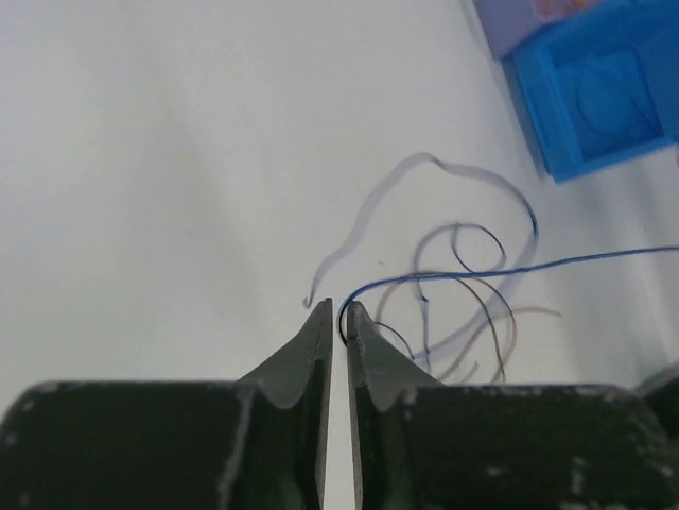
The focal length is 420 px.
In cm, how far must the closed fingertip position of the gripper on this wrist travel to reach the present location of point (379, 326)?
26.5

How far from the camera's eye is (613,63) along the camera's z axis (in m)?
0.526

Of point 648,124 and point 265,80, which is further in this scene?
point 648,124

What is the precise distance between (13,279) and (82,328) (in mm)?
63

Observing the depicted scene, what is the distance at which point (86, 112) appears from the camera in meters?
0.347

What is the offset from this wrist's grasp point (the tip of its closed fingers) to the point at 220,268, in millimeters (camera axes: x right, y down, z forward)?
(-107, -9, 218)

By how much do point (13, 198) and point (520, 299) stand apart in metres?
0.486

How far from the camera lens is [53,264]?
0.330 metres

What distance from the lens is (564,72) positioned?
1.645 feet

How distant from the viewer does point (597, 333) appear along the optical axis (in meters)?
0.485

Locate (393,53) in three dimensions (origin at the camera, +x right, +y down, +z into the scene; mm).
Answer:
(53, -217, 437)

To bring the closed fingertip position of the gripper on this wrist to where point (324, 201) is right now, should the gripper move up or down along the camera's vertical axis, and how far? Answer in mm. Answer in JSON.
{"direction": "up", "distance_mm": 73}

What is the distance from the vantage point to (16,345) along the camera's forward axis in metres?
0.318

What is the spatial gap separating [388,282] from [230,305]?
153 millimetres

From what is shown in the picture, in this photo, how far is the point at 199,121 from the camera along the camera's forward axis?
0.373 meters

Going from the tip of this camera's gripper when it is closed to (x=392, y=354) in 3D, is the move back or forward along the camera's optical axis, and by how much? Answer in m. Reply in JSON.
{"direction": "back", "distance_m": 0.055}

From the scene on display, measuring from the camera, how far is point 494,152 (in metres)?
0.465

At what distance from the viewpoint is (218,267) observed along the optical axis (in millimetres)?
367

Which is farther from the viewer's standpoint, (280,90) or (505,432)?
(280,90)

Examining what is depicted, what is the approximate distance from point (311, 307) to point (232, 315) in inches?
2.81

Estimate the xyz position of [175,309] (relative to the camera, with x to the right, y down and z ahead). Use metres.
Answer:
(-0.143, 0.044, 0.354)

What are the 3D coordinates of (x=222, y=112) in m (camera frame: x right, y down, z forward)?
(-0.111, -0.134, 0.380)

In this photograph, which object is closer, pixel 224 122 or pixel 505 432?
pixel 505 432

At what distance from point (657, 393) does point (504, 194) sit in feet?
1.004

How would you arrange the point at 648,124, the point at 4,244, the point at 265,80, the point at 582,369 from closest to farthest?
the point at 4,244, the point at 265,80, the point at 582,369, the point at 648,124

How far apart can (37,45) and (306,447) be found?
0.419 m

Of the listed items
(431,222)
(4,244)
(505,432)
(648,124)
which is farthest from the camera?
(648,124)
